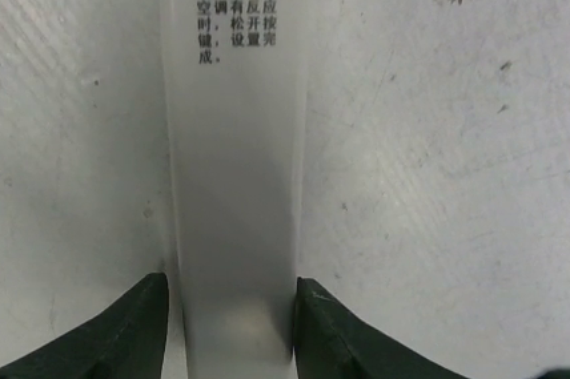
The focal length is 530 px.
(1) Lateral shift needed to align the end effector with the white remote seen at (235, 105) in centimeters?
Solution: right 0.2 cm
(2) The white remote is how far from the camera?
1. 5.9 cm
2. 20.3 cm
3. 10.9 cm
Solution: 3.
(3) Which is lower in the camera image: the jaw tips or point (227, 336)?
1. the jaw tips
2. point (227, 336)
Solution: 2.
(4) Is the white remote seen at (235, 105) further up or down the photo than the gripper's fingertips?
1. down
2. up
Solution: 2.
